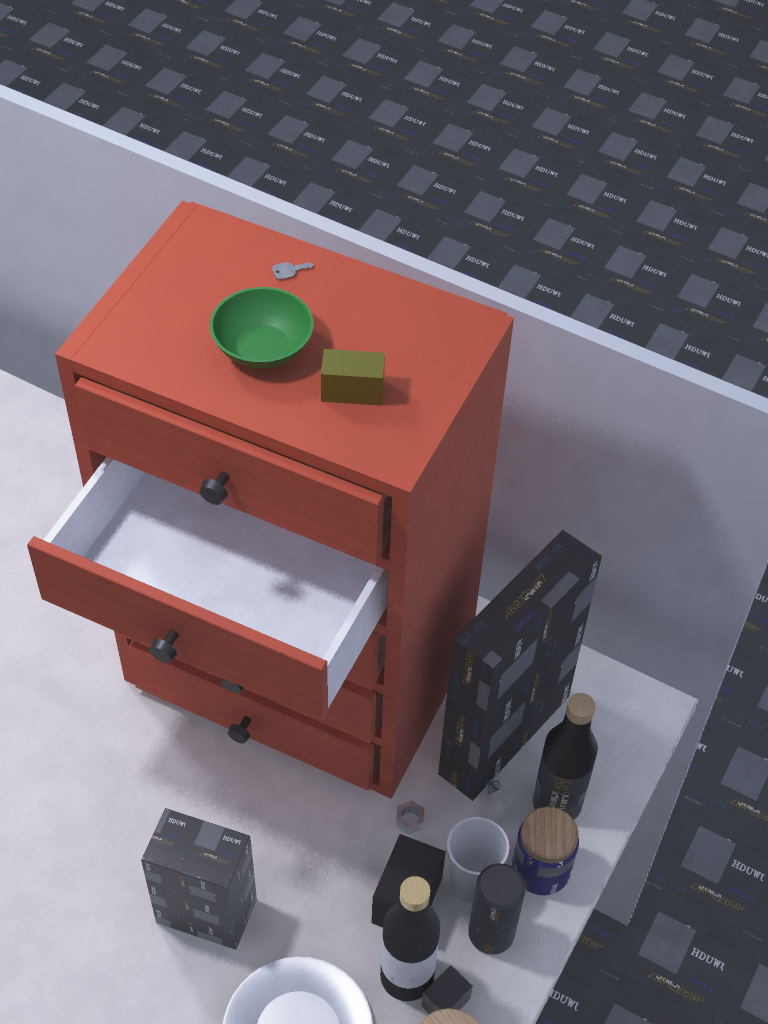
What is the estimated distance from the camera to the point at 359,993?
5.590 ft

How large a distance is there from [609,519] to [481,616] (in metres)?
0.35

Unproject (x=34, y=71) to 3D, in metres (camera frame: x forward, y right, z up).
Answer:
(4.125, -0.928, 1.170)

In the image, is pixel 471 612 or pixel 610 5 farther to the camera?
pixel 610 5

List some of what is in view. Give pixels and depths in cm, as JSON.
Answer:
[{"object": "bowl", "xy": [261, 326], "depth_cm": 149.4}, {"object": "bottle", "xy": [568, 759], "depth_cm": 172.9}]

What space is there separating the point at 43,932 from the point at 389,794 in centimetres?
42.7

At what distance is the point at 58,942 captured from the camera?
1.75m

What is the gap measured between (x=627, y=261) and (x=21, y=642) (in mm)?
2191

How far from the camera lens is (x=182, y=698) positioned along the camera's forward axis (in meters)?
1.89

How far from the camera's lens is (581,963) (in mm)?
2691

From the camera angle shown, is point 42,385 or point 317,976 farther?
point 42,385

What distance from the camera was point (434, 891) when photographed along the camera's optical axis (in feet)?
5.79

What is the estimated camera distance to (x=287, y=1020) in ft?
5.56

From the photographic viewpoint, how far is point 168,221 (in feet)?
5.20

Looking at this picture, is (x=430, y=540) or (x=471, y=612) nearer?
(x=430, y=540)

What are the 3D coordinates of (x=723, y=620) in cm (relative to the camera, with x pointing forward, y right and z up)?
(196.9, 43.1, -13.8)

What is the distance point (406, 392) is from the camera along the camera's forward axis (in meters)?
1.45

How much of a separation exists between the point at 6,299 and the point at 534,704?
40.32 inches
